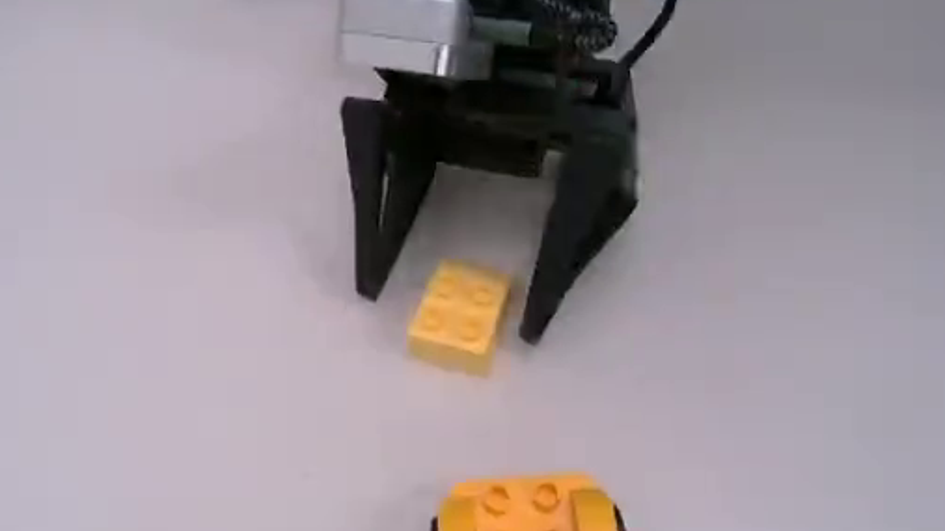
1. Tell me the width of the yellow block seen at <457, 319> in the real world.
3.2 cm
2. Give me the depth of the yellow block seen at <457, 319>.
28.6 cm
